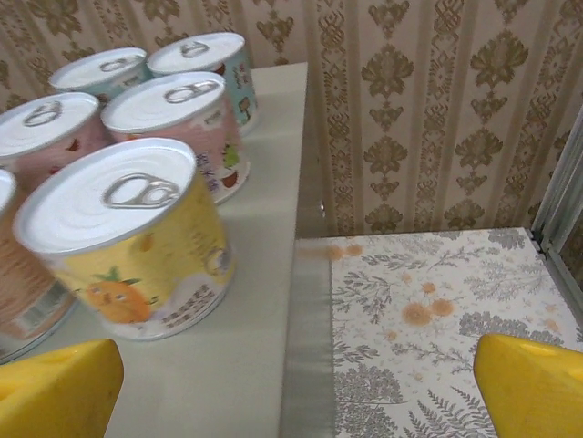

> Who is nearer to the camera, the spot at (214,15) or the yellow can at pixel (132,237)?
The yellow can at pixel (132,237)
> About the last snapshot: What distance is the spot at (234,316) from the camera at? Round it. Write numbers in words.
Sixteen centimetres
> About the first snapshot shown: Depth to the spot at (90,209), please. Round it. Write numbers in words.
Fourteen centimetres
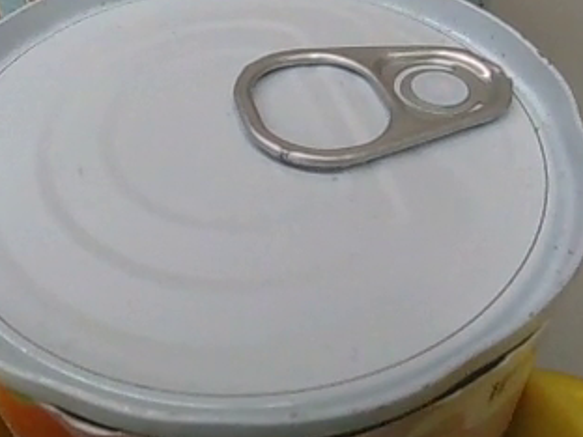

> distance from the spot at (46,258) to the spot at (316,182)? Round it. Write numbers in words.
Three centimetres
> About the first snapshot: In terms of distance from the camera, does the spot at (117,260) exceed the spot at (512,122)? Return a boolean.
False
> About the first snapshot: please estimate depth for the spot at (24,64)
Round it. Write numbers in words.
Fifty-one centimetres
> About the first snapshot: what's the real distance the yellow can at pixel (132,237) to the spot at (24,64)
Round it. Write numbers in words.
Fifty-six centimetres
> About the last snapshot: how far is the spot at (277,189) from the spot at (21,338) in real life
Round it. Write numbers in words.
Three centimetres
